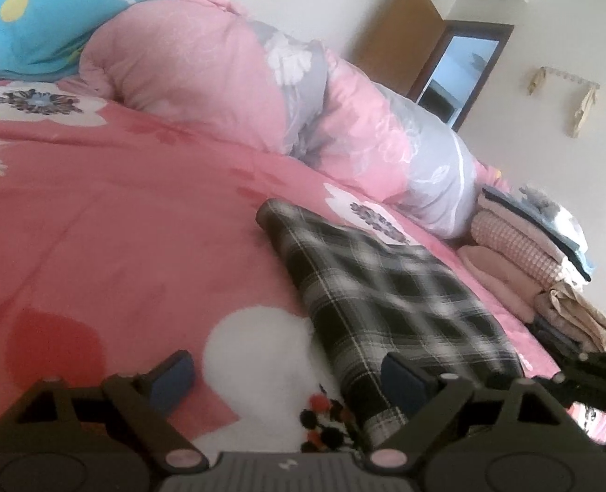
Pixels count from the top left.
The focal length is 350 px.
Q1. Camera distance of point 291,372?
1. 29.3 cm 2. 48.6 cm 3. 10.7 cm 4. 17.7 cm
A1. 4. 17.7 cm

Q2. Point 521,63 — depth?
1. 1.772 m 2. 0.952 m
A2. 1. 1.772 m

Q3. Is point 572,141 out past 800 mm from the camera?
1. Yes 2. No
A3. 1. Yes

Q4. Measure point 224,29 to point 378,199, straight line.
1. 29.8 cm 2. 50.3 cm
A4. 2. 50.3 cm

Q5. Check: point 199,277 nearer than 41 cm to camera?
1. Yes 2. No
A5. 1. Yes

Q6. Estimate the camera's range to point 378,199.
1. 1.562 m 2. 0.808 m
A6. 2. 0.808 m

